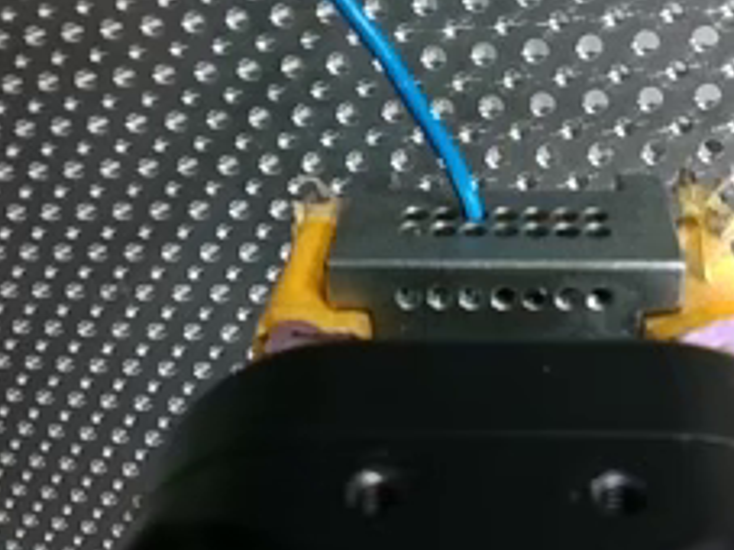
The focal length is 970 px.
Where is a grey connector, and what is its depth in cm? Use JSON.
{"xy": [499, 247], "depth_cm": 11.9}
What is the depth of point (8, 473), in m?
0.529
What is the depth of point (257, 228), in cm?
41.8
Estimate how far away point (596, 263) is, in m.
0.116
